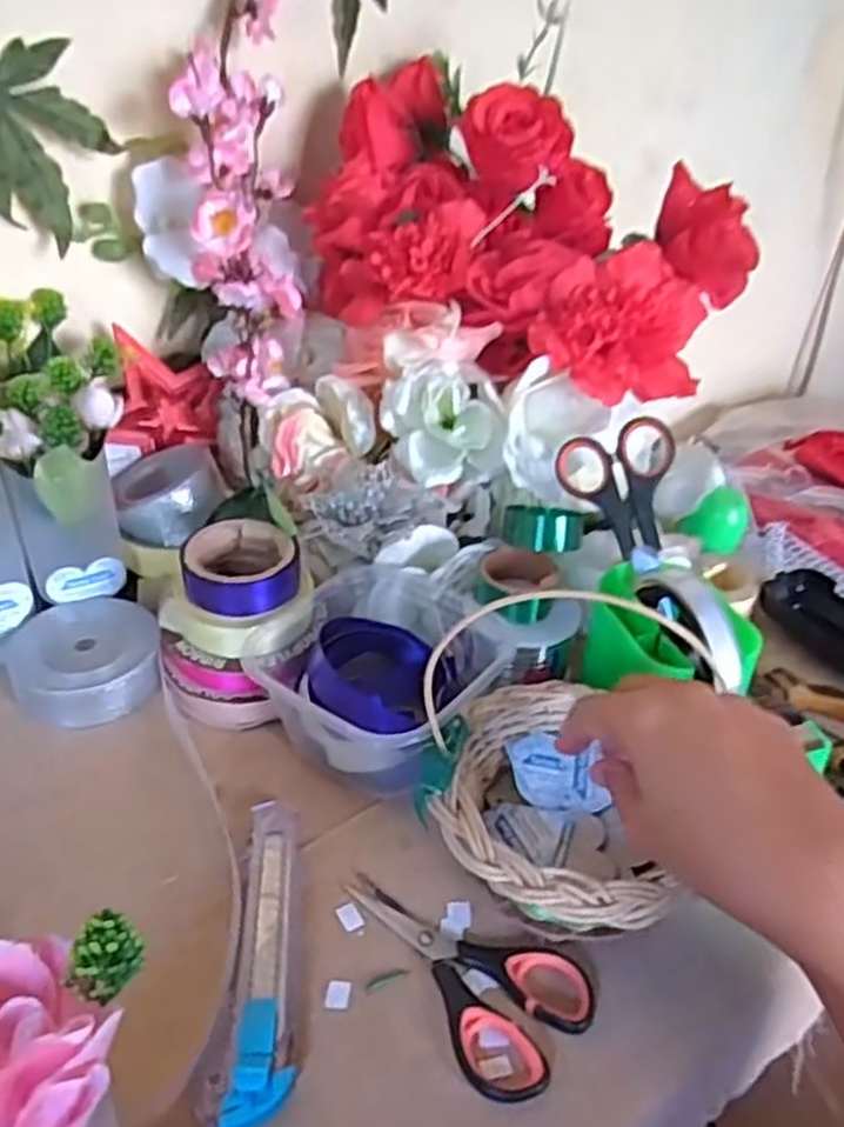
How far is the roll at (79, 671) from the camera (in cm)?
50.5
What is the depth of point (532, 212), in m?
0.48
